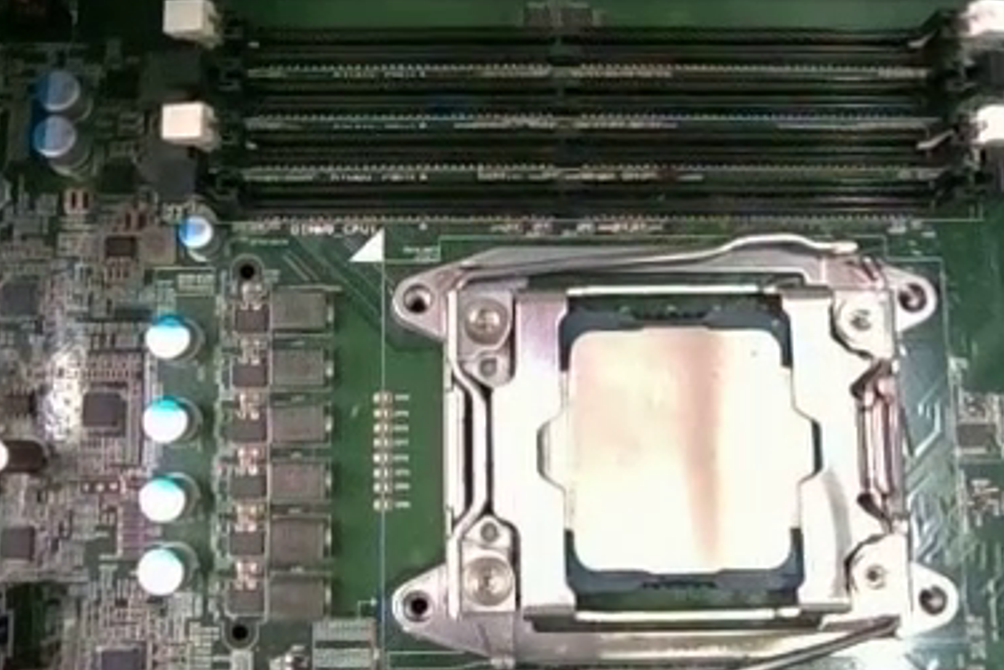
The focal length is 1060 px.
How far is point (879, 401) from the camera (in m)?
0.193
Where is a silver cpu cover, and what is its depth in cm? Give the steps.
Pixel: (676, 460)
Edge pixels: (448, 461), (899, 440)
Apparent size = √((899 − 448)² + (461 − 440)²) = 451 px
Physical size ≈ 8.2 cm
Depth = focal length × physical size / apparent size = 1060 × 8.2 / 451 = 19.3 cm
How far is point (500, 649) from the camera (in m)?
0.189
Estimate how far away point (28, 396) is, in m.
0.194
